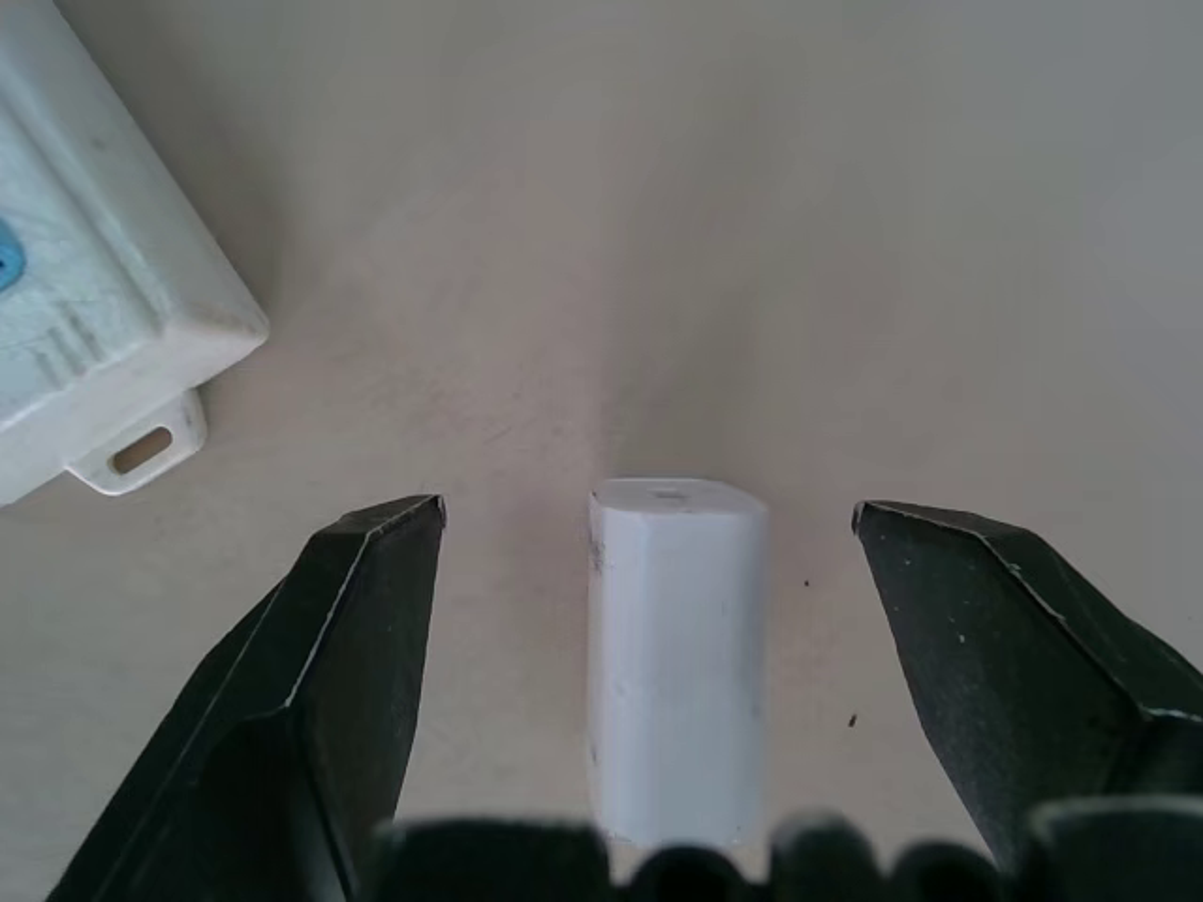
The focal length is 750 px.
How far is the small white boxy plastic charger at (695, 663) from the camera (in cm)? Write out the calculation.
Physical size ≈ 2.4 cm
Opposite edges: (588, 662), (763, 664)
Size in pixels = sqrt((763 - 588)^2 + (664 - 662)^2) = 175 px
Depth = focal length * physical size / size in pixels = 750 * 2.4 / 175 = 10.3 cm
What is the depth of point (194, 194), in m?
0.12
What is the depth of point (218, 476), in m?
0.12
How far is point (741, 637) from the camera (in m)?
0.10
